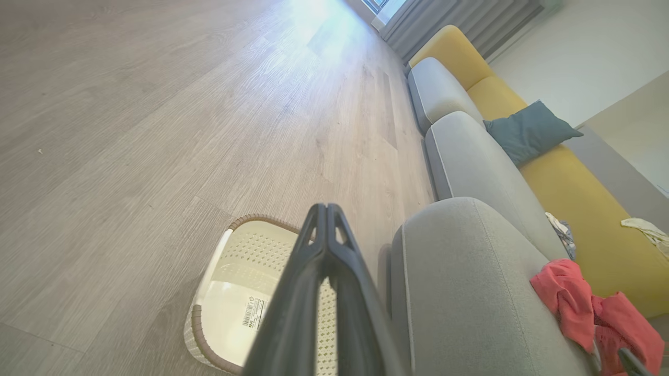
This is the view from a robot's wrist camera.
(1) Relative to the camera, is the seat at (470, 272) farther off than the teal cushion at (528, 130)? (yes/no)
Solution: no
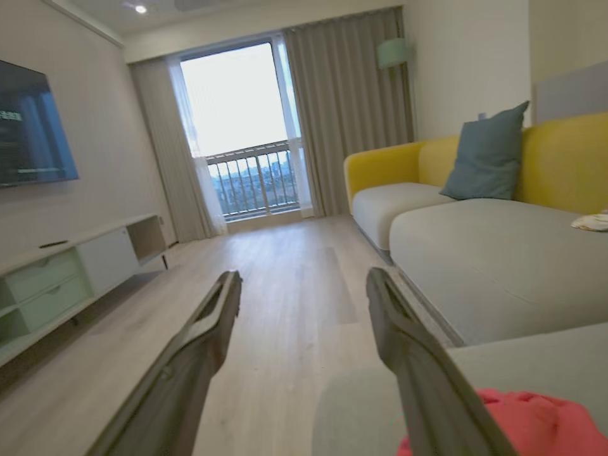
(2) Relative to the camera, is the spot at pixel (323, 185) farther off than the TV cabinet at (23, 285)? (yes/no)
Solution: yes
